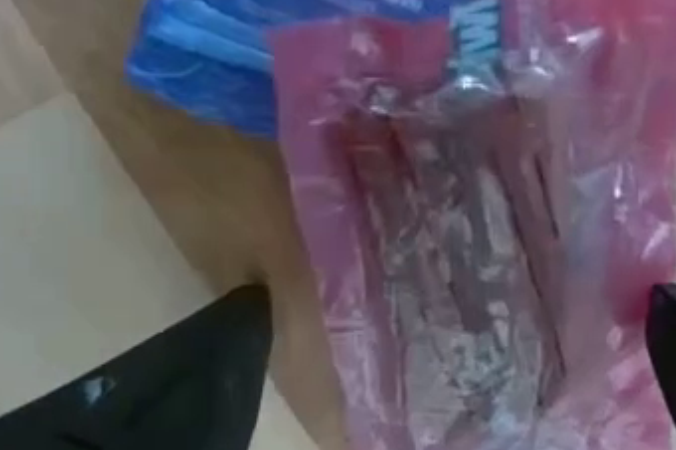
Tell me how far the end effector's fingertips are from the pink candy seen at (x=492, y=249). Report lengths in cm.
About 1.7 cm.
